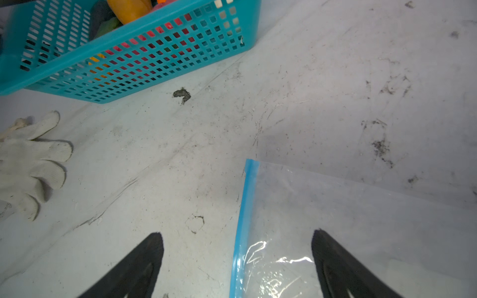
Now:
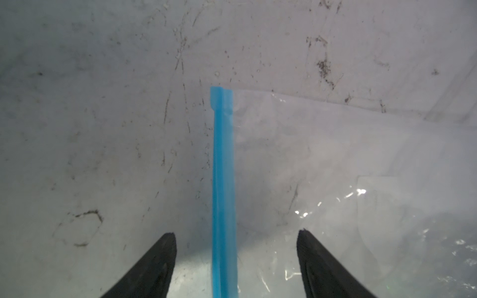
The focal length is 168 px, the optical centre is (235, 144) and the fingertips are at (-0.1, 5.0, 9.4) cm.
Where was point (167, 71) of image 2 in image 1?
[248, 146]
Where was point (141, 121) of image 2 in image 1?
[230, 173]
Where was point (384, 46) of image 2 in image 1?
out of view
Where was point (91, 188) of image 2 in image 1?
[203, 204]
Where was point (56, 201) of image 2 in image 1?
[189, 206]
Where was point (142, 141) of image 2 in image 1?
[229, 185]
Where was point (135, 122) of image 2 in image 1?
[227, 173]
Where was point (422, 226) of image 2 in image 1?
out of view
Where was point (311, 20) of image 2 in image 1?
[369, 106]
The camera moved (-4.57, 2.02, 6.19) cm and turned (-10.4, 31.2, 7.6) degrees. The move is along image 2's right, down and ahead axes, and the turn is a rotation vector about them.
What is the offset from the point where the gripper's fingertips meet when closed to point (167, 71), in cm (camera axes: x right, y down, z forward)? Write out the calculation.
Same point in image 1: (248, 146)
Lens distortion: small, but non-square pixels can throw off triangulation
Depth by eye ≈ 11.9 cm
Right of the camera ≈ -4.8 cm
Down from the camera ≈ -4.8 cm
Offset = (right, down, depth) - fingertips = (-4.8, -4.8, 11.9) - (-0.1, 5.0, 9.4) = (-4.7, -9.8, 2.5) cm
Would the fingertips close on that exact spot? no
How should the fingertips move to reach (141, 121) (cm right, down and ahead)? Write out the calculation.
Same point in image 1: (230, 173)
Lens distortion: small, but non-square pixels can throw off triangulation
Depth by eye ≈ 11.3 cm
Right of the camera = (x - centre x) × depth / focal length = (141 - 235) × 11.3 / 168 = -6.3 cm
Down from the camera = (y - centre y) × depth / focal length = (121 - 144) × 11.3 / 168 = -1.5 cm
Offset = (right, down, depth) - fingertips = (-6.3, -1.5, 11.3) - (-0.1, 5.0, 9.4) = (-6.2, -6.5, 1.9) cm
Would the fingertips close on that exact spot? no
